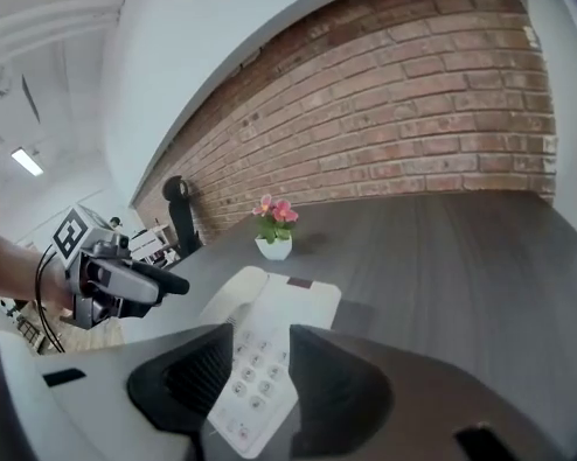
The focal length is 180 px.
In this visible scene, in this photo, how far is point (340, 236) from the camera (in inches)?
17.84

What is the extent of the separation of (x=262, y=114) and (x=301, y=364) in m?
0.848

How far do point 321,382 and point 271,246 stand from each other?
35.2 centimetres

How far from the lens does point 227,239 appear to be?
71.1 cm

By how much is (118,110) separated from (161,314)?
2.187 meters

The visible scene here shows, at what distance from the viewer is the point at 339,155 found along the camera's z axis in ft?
2.059

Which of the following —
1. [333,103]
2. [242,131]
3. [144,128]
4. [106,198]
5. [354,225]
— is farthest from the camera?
[106,198]

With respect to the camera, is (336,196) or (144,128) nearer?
(336,196)

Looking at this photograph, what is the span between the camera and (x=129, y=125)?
1132mm

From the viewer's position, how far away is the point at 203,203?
1310 millimetres

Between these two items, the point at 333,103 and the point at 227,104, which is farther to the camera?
the point at 227,104

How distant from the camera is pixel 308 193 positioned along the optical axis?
775 mm

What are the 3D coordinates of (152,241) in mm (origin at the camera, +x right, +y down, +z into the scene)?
(-1445, 99, 1537)

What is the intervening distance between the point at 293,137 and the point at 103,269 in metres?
0.733

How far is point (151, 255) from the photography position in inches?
61.80

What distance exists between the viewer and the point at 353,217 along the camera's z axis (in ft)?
1.722

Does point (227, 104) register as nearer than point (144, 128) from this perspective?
Yes

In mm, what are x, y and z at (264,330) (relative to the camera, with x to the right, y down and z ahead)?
(-27, 124, 195)

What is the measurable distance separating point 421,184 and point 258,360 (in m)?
0.660

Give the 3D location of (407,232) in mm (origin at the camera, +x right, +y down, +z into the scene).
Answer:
(272, 3, 374)

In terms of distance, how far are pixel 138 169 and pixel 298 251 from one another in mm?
2118

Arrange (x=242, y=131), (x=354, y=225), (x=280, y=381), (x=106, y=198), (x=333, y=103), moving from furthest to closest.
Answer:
(x=106, y=198)
(x=242, y=131)
(x=333, y=103)
(x=354, y=225)
(x=280, y=381)

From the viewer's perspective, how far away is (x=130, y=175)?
178.4cm
